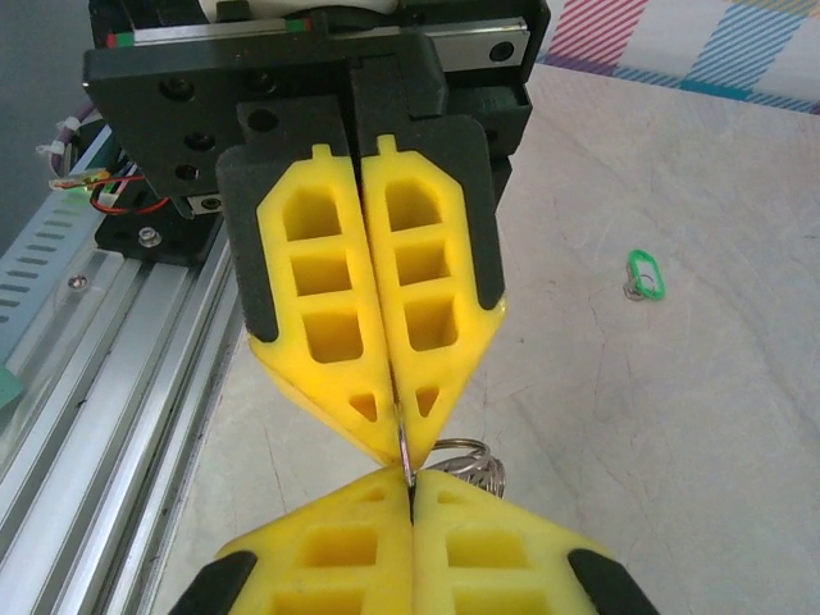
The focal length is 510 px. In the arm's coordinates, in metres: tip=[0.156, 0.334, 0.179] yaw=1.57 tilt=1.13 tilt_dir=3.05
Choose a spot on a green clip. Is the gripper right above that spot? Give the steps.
Green clip: at (645, 285)
Going straight down, the gripper lands at: (343, 614)
Gap right in the picture: about 0.205 m
Gap up in the picture: about 0.210 m
Picture right, in the arm's axes = (cos(yaw), sin(yaw)) = (cos(1.57), sin(1.57)) = (0.001, 1.000)
Picture up, in the arm's axes = (-sin(yaw), cos(yaw)) = (-1.000, 0.001)
Move = gap right * picture right + gap up * picture up = 0.205 * (0.001, 1.000) + 0.210 * (-1.000, 0.001) = (-0.210, 0.205) m
New position = tip + move = (0.156, 0.334) + (-0.210, 0.205) = (-0.054, 0.539) m
Length of the move = sqrt((-0.210)^2 + 0.205^2) = 0.293 m
Lined up (within 0.02 m)? 0.293 >= 0.02, so no
